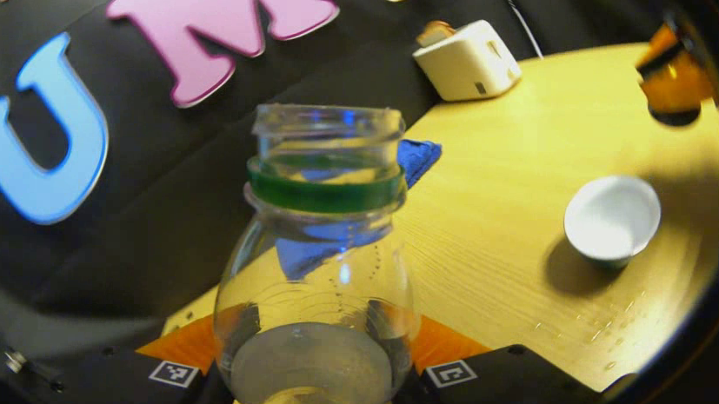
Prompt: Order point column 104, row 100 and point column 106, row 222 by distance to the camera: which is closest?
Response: It looks like point column 104, row 100 is nearer.

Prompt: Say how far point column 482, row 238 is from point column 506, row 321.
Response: Best guess: 0.123 m.

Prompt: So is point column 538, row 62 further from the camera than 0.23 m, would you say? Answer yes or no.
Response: Yes

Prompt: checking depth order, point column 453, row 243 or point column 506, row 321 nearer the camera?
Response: I'd say point column 506, row 321.

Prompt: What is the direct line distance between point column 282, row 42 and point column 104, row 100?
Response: Straight line: 0.351 m.

